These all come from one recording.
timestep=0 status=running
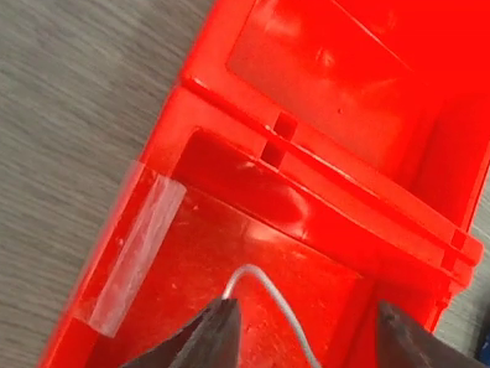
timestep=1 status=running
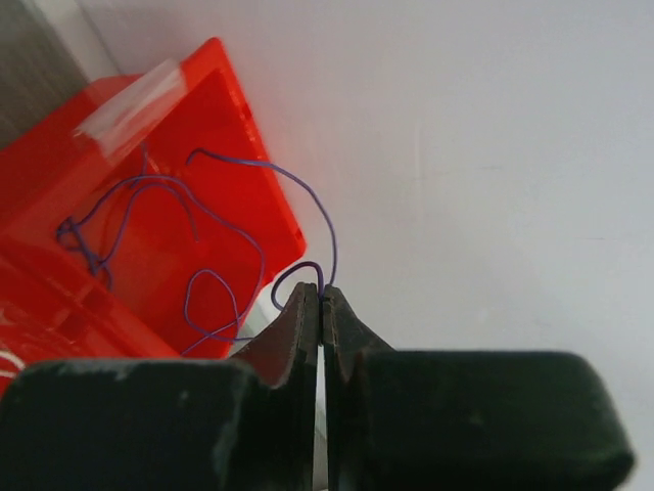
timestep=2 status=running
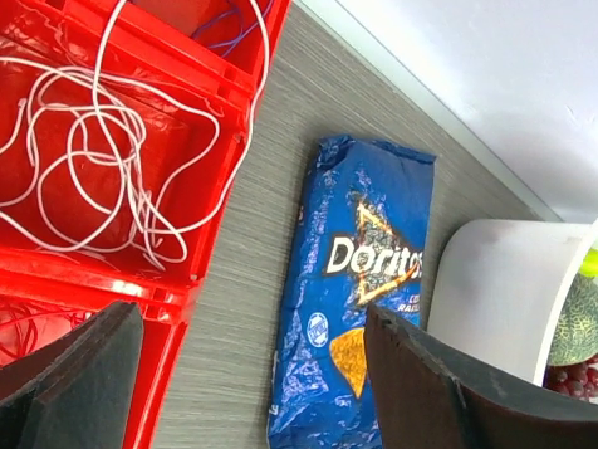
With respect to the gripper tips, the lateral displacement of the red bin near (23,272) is 0.101 m left.
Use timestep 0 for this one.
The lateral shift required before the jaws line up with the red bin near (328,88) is 0.011 m right.
